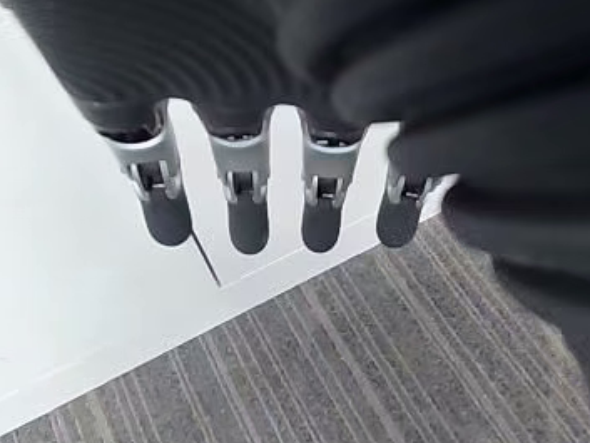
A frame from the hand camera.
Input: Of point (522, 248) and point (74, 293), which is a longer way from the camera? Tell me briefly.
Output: When point (522, 248) and point (74, 293) are compared by camera distance, the farther is point (74, 293).
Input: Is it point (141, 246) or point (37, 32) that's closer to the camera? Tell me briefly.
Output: From the camera's viewpoint, the closer of point (141, 246) and point (37, 32) is point (37, 32).
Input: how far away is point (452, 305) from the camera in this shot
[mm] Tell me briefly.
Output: Point (452, 305) has a depth from the camera of 584mm.
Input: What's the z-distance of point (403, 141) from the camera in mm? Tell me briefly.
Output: Point (403, 141) is at a depth of 67mm.
